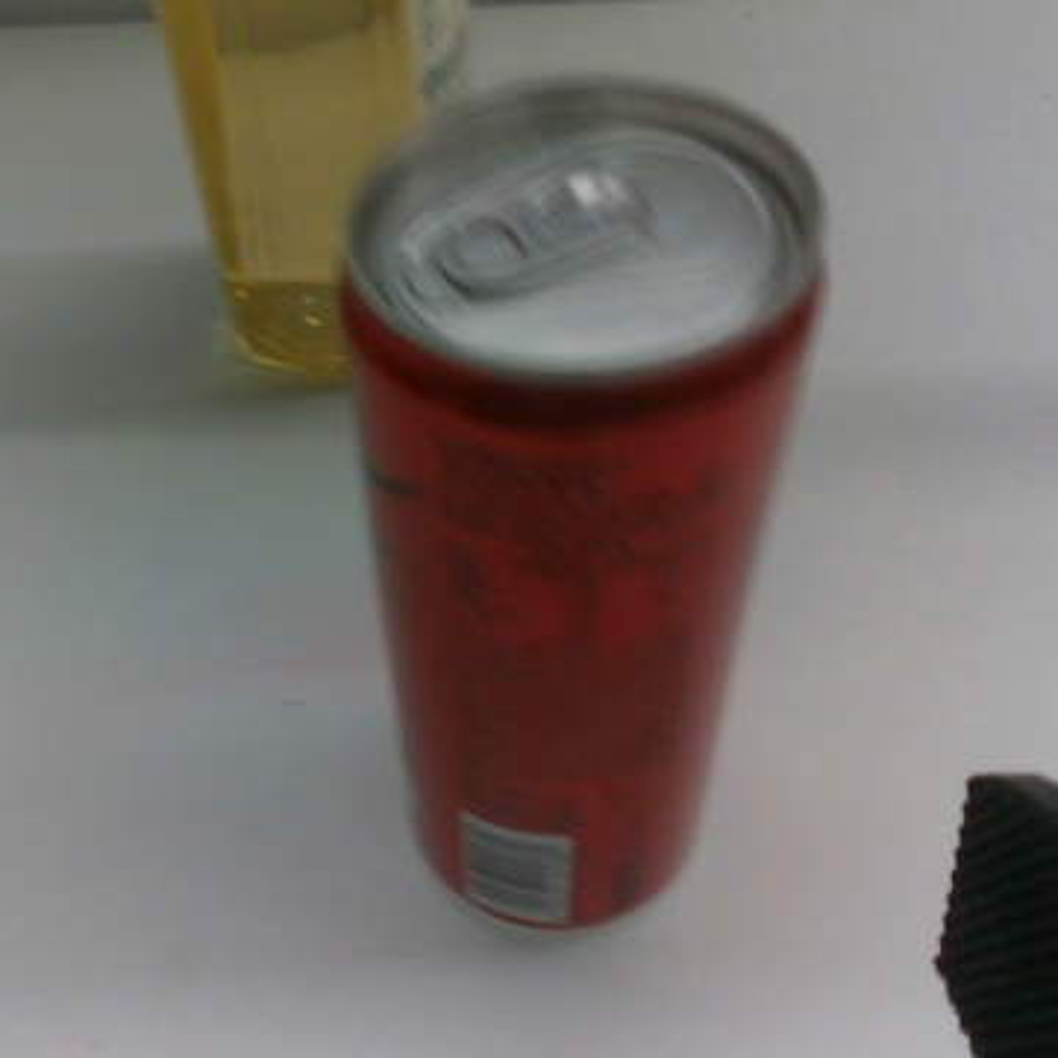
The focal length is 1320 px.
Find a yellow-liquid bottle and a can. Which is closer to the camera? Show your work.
Yellow-liquid bottle: pixel (304, 72), depth ≈ 27.4 cm
Can: pixel (583, 280), depth ≈ 14.3 cm
Compare the depths: 14.3 < 27.4
Answer: can
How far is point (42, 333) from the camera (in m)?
0.370
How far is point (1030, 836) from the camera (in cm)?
10.4
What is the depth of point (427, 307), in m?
0.144
